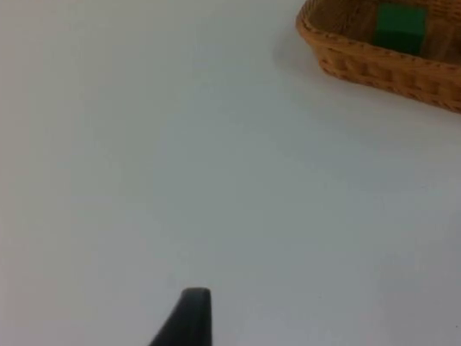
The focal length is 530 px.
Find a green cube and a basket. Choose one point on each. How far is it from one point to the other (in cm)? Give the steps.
Green cube: at (400, 27), depth ≈ 54.7 cm
Basket: at (395, 71), depth ≈ 53.7 cm
Offset across the image ≈ 4.8 cm
Depth offset = 54.7 - 53.7 = 1.0 cm
Total distance = sqrt(offset across the image^2 + depth offset^2) = sqrt(4.8^2 + 1.0^2) = 4.9 cm
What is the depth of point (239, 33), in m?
0.66
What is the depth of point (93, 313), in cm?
42.6
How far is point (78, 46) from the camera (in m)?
0.65
